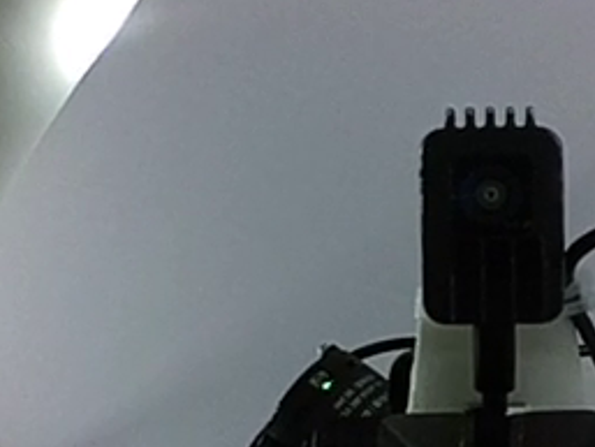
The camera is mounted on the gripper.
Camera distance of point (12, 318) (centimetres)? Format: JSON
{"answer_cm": 83.7}
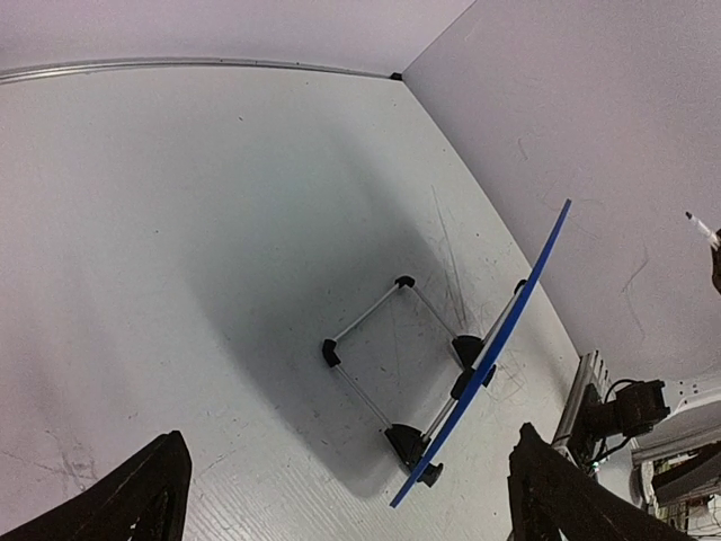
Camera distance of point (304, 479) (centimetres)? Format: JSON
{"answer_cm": 27.3}
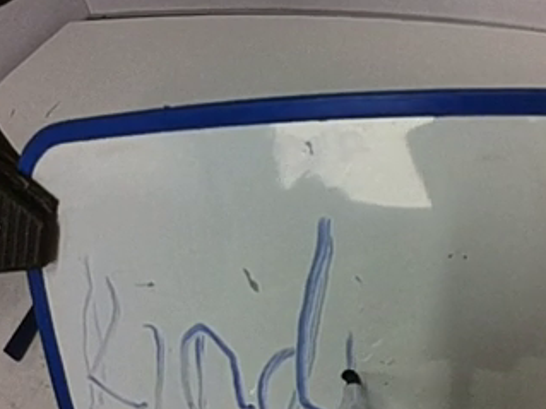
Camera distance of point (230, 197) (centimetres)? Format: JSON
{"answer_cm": 14.1}
